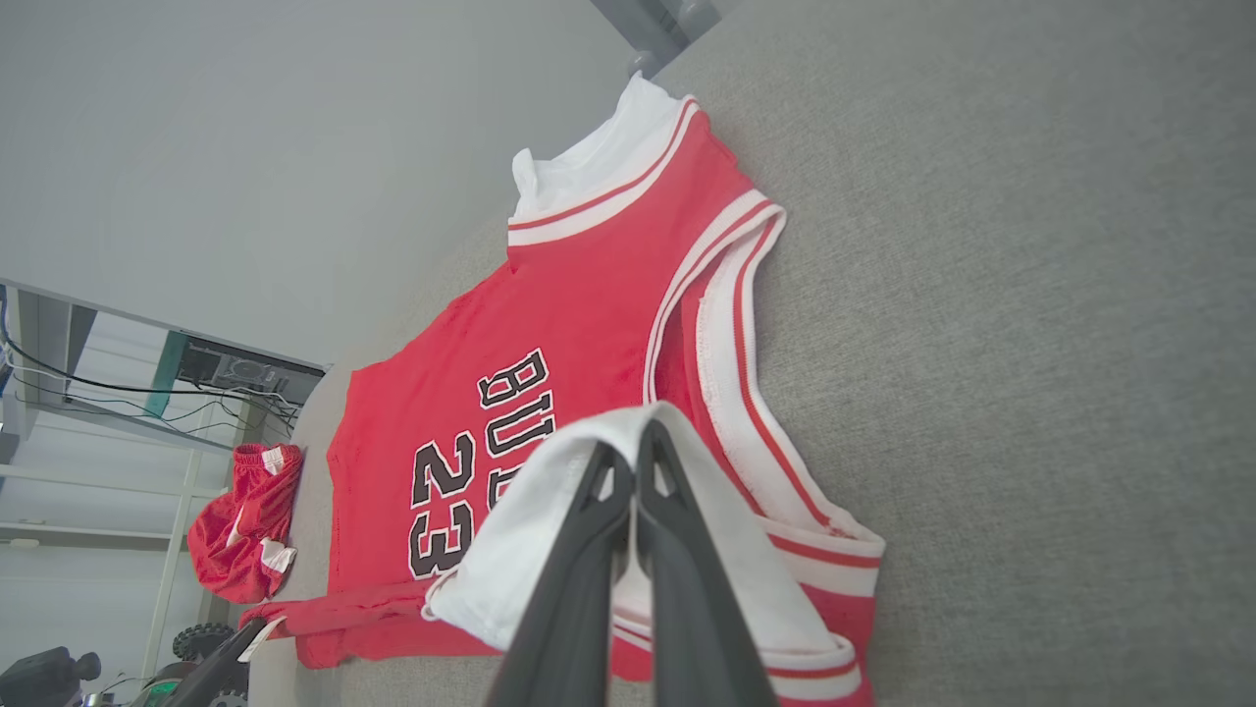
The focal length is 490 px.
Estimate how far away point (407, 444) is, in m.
0.353
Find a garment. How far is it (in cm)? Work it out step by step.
Position in the image: (237, 536)
Endpoints: (236, 602), (250, 444)
Apparent size = sqrt((250 - 236)^2 + (602 - 444)^2) = 159 px
Actual size ≈ 16.9 cm
Depth = focal length * actual size / apparent size = 490 * 16.9 / 159 = 52.1 cm
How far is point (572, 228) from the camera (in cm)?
27.1
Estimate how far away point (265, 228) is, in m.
0.718
